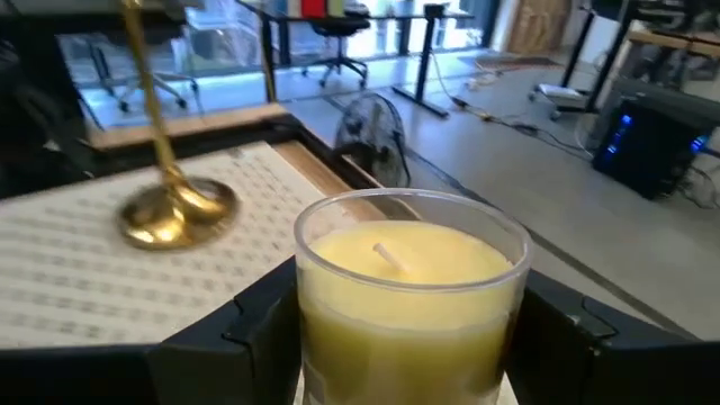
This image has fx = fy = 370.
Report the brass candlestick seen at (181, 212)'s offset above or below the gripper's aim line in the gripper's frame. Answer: Move the gripper 0.020 m down.
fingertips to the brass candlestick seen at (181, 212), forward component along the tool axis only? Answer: That'd be 0.092 m.
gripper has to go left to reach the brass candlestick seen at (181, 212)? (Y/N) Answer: Y
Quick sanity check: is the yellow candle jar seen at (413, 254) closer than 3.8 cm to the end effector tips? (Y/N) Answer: Y
